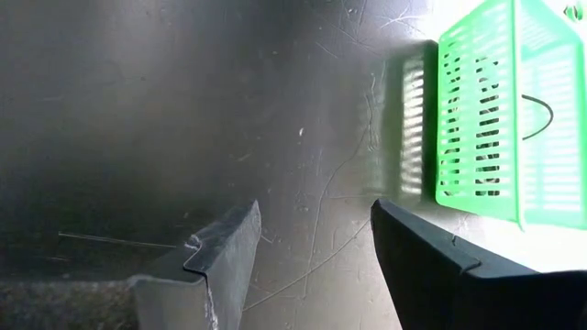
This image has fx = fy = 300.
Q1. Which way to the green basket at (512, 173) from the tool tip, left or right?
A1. right

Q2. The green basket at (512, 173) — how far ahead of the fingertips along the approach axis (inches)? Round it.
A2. 2

